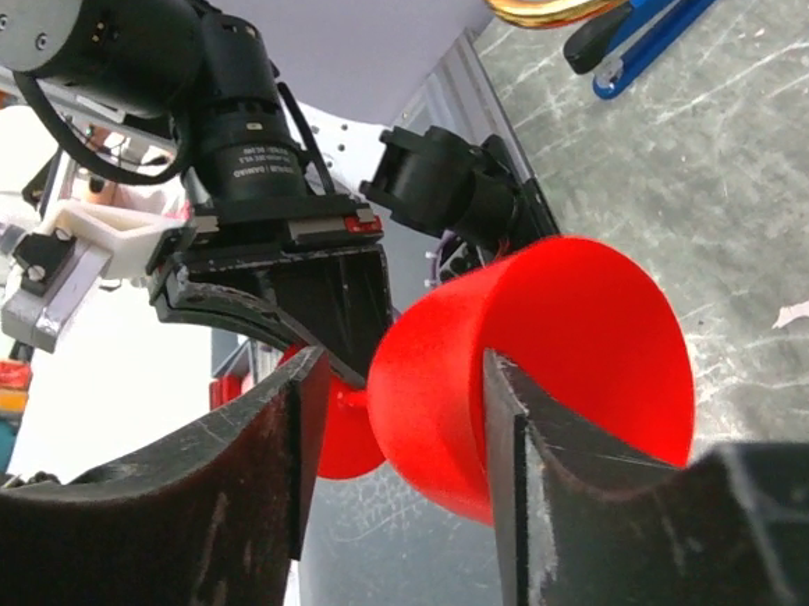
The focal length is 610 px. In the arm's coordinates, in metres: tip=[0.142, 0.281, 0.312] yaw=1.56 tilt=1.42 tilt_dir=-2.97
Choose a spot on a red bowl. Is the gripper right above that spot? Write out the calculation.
Red bowl: pixel (563, 307)
Where the gripper would land: (442, 366)
Offset right in the picture: about 0.022 m
Offset up in the picture: about 0.016 m
Picture right, in the arm's axes = (cos(yaw), sin(yaw)) = (cos(1.56), sin(1.56)) = (0.011, 1.000)
Picture up, in the arm's axes = (-sin(yaw), cos(yaw)) = (-1.000, 0.011)
Move = offset right * picture right + offset up * picture up = 0.022 * (0.011, 1.000) + 0.016 * (-1.000, 0.011) = (-0.016, 0.022) m
New position = tip + move = (0.142, 0.281) + (-0.016, 0.022) = (0.126, 0.303) m
Distance to move = sqrt((-0.016)^2 + 0.022^2) = 0.027 m
Lined up (within 0.02 m)? 0.027 >= 0.02, so no
